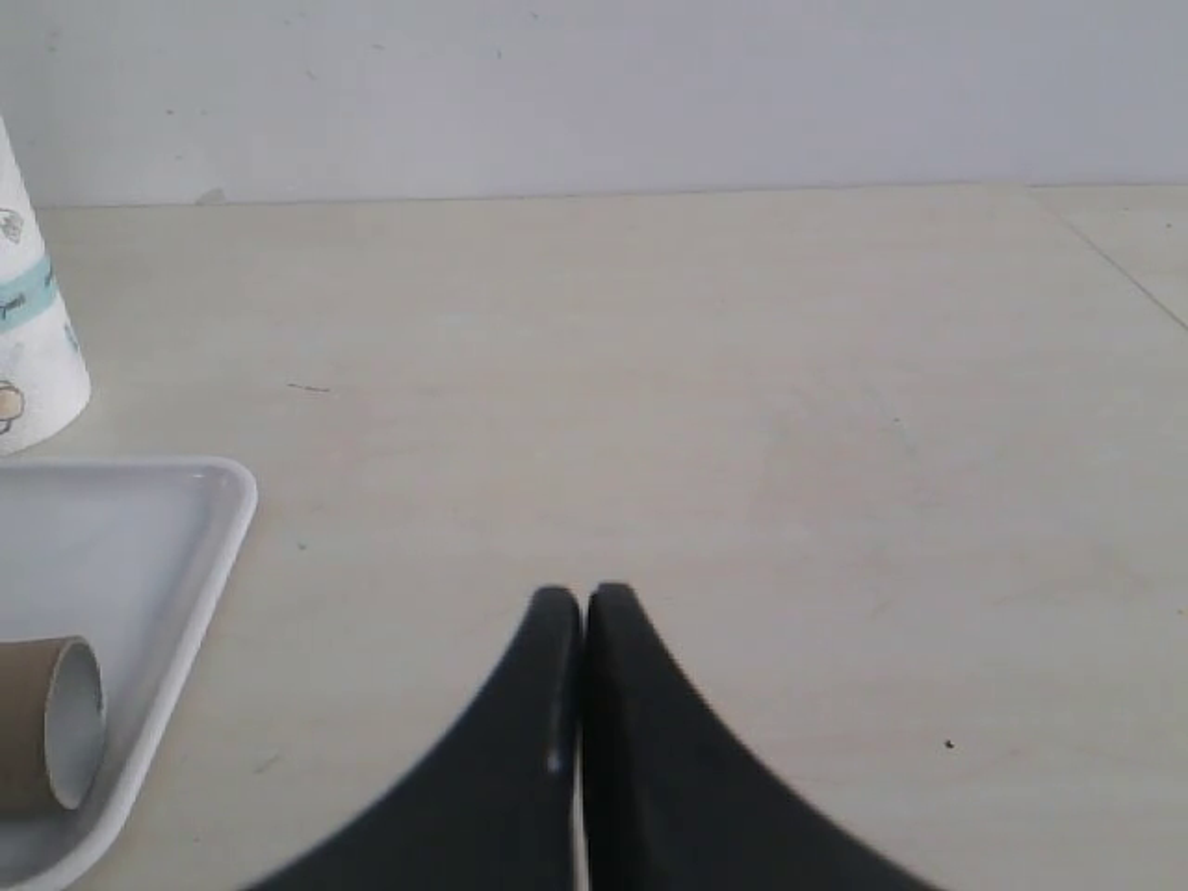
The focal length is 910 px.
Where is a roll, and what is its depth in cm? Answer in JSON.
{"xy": [51, 685], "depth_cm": 24.9}
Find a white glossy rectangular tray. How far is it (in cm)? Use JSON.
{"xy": [117, 548], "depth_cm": 36.1}
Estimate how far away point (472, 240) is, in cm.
58.7
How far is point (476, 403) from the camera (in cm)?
43.8
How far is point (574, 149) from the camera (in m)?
0.618
